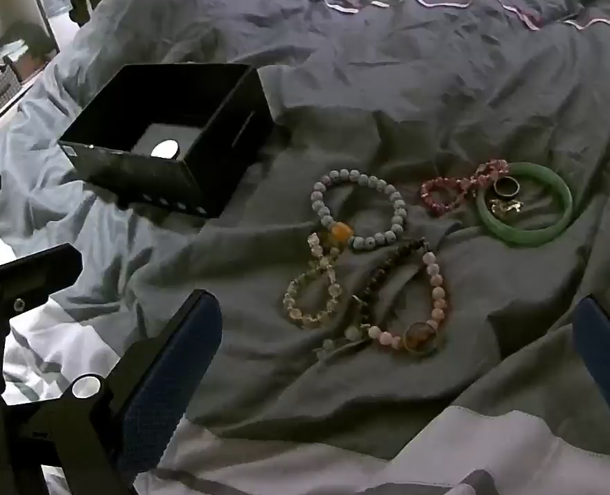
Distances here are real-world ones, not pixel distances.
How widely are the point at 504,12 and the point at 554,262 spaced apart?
31.1 centimetres

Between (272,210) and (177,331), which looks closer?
(177,331)

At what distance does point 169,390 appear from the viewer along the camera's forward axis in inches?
3.52

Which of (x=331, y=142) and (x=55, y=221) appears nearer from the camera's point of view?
(x=331, y=142)

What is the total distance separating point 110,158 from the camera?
320 millimetres

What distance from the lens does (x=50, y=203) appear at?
1.189 ft

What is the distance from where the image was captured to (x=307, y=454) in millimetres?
215

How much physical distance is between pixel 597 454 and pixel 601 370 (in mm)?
90

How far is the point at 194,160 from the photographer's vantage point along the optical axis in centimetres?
29.2

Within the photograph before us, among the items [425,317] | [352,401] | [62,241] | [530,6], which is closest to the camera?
[352,401]

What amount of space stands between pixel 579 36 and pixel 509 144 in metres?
0.207

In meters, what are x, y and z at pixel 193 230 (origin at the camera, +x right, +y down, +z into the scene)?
(-0.088, -0.011, 0.330)

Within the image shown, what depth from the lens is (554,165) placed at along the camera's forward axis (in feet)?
0.939

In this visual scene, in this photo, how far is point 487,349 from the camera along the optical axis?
209 millimetres

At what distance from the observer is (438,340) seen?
235 millimetres

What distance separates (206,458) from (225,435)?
20mm

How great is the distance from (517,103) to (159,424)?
1.146 ft

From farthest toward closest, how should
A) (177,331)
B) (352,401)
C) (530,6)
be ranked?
1. (530,6)
2. (352,401)
3. (177,331)

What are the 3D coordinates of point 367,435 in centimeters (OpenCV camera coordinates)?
(2.9, 10.2, 21.4)

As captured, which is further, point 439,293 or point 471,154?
point 471,154

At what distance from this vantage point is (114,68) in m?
0.418

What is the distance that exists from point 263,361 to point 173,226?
0.476 feet

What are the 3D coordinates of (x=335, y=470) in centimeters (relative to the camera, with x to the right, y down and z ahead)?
(1.0, 11.9, 20.6)
